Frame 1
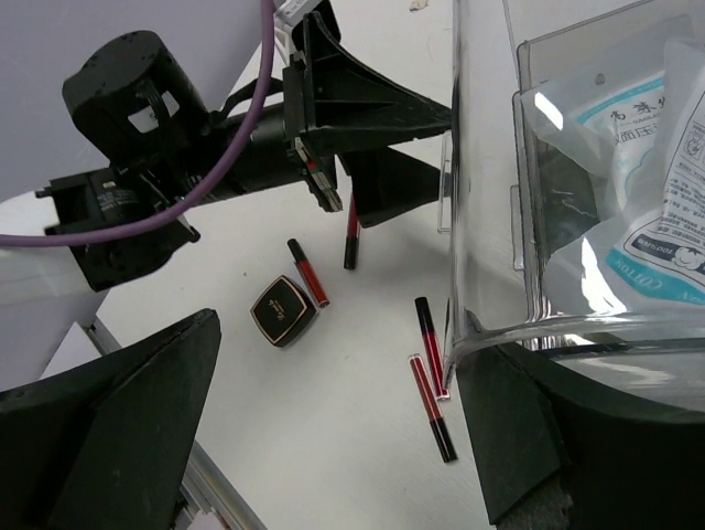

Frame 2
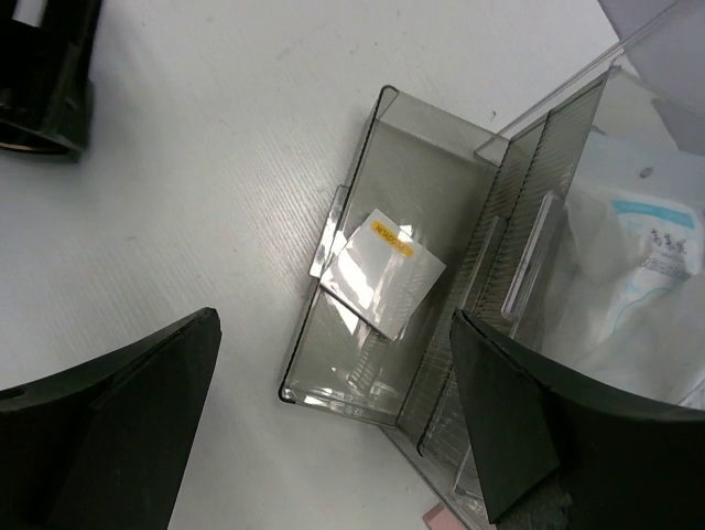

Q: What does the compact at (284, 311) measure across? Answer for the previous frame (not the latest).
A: 7.0cm.
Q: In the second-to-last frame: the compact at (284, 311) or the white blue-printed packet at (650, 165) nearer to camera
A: The white blue-printed packet.
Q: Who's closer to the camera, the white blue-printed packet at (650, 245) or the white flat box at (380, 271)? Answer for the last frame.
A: The white blue-printed packet.
